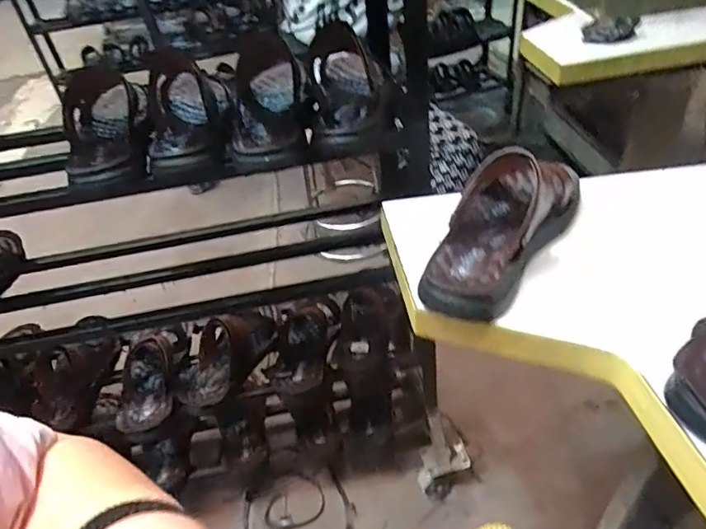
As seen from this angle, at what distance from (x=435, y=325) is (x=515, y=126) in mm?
1670

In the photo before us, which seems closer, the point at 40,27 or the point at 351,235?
the point at 351,235

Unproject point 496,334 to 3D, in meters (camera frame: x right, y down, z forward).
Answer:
(0.132, 0.065, 0.467)

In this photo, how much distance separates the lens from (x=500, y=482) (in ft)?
3.536

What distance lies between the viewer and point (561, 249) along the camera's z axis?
55.0cm

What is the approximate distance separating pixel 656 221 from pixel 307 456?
2.666ft

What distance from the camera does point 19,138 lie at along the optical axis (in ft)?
2.469

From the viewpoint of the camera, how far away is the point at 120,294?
0.844 m

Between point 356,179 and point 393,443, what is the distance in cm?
95.7

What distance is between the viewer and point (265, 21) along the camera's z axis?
6.242 ft

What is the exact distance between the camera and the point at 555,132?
1.929 meters

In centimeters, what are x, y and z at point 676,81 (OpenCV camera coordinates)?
(69.1, -39.0, 107.6)

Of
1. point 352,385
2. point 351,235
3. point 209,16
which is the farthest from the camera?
point 209,16

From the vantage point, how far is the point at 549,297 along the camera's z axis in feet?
1.734

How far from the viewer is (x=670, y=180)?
61.7 cm

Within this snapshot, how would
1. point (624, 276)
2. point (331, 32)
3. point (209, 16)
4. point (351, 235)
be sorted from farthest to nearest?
point (209, 16) > point (351, 235) > point (331, 32) > point (624, 276)

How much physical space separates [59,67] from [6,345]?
6.625ft

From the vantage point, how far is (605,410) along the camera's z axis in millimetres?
1161

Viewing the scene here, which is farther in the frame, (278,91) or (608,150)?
(608,150)

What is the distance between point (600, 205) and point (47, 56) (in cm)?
250.6

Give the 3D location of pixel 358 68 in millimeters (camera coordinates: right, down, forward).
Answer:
(9, -311, 801)

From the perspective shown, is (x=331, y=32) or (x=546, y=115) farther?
(x=546, y=115)

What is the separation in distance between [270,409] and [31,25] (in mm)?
1883
